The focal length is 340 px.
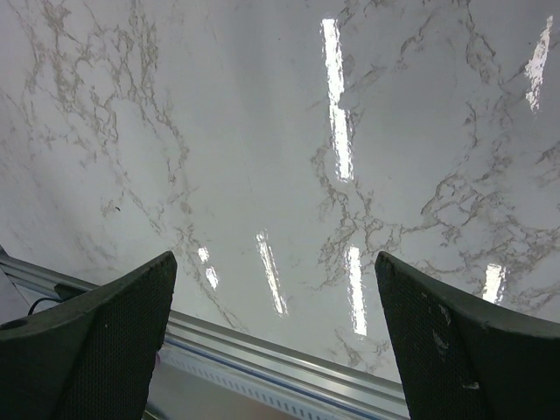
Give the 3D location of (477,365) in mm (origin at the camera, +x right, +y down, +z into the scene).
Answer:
(43, 33, 73)

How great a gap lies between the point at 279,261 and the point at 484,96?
19.3 cm

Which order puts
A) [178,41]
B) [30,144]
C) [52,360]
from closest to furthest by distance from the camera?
[52,360] → [178,41] → [30,144]

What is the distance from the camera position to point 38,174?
1.361 feet

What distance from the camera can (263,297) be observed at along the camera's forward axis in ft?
1.108

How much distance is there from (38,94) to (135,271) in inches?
12.09

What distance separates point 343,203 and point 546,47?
13.2 cm

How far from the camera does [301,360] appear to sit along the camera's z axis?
1.206 ft

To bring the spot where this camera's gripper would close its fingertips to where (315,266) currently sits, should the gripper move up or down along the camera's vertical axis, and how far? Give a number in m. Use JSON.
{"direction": "down", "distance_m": 0.025}

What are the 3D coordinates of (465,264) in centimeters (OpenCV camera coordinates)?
(12.1, 3.5, 21.8)

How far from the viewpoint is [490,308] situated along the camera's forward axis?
0.279 feet

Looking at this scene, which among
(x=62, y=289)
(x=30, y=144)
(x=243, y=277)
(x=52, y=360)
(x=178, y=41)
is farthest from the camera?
(x=62, y=289)

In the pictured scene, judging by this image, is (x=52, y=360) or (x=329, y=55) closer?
(x=52, y=360)

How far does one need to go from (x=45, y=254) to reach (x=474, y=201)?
0.606m

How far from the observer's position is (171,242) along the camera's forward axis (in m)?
0.359

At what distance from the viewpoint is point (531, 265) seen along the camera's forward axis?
0.654 feet

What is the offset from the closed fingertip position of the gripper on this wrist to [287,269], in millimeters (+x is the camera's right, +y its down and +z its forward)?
(10, 30, 150)

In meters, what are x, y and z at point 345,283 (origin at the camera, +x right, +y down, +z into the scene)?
(0.054, 0.059, 0.277)

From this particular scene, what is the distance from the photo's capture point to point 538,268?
0.198 m

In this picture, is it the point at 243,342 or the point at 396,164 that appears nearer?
the point at 396,164

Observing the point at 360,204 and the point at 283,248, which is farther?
the point at 283,248

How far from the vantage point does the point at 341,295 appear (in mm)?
286

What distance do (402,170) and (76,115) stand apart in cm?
29.4

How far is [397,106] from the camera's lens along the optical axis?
0.611 ft

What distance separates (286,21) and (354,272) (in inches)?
7.09

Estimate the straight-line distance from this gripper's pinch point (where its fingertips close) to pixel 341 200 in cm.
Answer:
10.2

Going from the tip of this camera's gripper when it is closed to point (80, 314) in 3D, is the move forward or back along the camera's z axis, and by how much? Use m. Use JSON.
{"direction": "back", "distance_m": 0.067}
